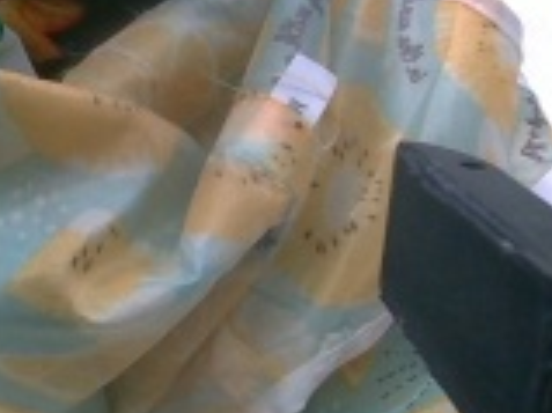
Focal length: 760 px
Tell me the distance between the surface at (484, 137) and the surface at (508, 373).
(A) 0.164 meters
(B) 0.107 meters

(B) 0.107 meters

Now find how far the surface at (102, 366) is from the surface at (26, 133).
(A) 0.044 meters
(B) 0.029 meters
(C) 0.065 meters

(A) 0.044 meters

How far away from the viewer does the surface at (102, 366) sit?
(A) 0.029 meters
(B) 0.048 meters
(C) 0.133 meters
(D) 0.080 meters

(C) 0.133 meters

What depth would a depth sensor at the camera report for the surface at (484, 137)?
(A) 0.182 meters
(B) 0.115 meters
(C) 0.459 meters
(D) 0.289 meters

(A) 0.182 meters

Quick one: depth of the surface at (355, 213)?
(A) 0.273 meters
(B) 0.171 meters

(B) 0.171 meters

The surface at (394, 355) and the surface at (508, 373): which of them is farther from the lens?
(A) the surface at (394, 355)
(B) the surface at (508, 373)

(A) the surface at (394, 355)

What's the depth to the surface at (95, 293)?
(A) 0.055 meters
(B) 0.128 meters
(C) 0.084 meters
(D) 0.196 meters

(B) 0.128 meters

